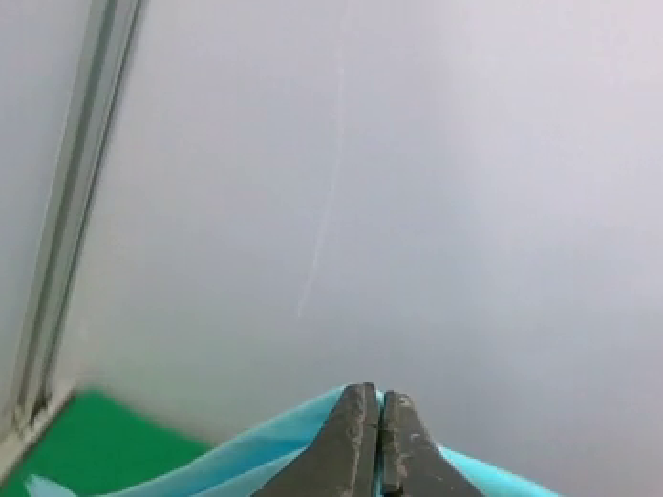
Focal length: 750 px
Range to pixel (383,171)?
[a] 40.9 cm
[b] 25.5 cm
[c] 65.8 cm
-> [c]
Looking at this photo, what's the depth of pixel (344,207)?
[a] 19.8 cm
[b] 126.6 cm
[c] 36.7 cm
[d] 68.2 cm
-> [d]
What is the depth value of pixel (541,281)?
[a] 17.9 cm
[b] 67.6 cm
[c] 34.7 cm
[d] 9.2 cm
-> [b]
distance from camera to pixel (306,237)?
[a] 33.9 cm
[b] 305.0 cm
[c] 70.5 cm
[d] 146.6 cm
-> [c]
